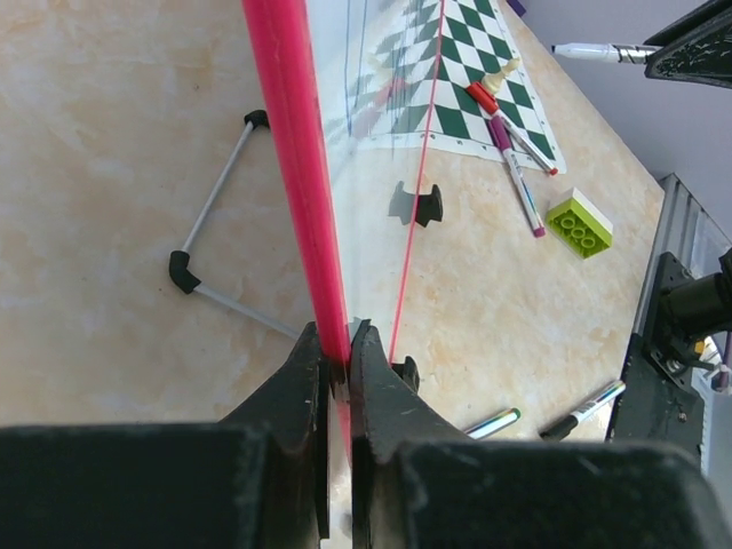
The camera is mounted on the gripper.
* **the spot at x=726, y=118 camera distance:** 728 mm
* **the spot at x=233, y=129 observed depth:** 345 mm
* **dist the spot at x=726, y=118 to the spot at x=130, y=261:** 821 mm
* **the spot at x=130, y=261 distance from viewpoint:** 268 mm
